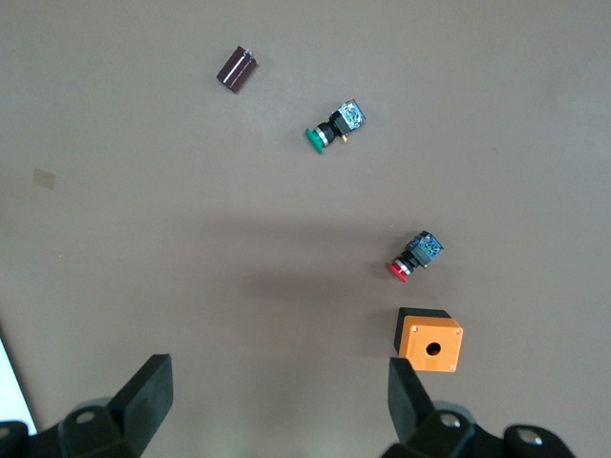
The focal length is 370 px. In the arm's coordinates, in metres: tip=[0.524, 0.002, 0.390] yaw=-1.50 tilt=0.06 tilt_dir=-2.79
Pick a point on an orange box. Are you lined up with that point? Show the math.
Orange box: pixel (427, 336)
Where the gripper would land: (293, 224)
Offset right in the picture ≈ 0.189 m
Offset up in the picture ≈ -0.155 m
Picture right, in the arm's axes = (cos(yaw), sin(yaw)) = (cos(-1.50), sin(-1.50)) = (0.071, -0.997)
Picture up, in the arm's axes = (-sin(yaw), cos(yaw)) = (0.997, 0.071)
Move = offset right × picture right + offset up × picture up = 0.189 × (0.071, -0.997) + (-0.155) × (0.997, 0.071) = (-0.141, -0.199) m
New position = tip + move = (0.524, 0.002) + (-0.141, -0.199) = (0.383, -0.197) m
Distance to move = √((-0.141)² + (-0.199)²) = 0.244 m
Lined up (within 0.02 m)? 0.244 ≥ 0.02, so no
